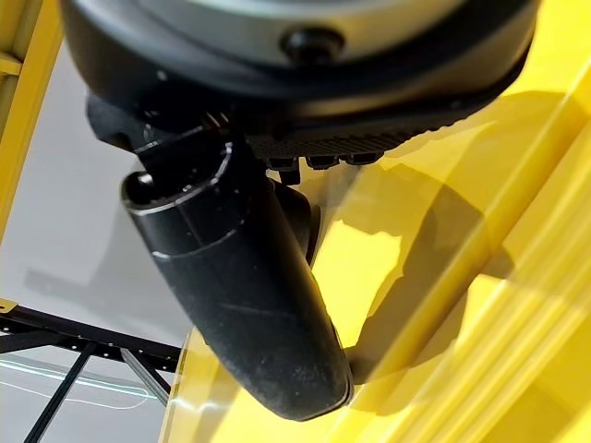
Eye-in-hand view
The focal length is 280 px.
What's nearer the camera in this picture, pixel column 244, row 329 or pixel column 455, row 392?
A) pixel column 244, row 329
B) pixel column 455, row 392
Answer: A) pixel column 244, row 329
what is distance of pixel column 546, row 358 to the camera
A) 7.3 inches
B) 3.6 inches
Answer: B) 3.6 inches
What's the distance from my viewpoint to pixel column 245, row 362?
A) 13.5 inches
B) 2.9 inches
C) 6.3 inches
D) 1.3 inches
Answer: B) 2.9 inches
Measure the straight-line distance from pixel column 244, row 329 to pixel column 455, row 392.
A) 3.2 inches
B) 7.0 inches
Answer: A) 3.2 inches
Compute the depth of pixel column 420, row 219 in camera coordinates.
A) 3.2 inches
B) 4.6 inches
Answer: B) 4.6 inches
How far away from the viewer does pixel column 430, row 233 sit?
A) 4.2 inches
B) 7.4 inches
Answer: A) 4.2 inches
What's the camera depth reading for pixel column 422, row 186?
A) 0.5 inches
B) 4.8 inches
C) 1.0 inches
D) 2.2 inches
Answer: B) 4.8 inches
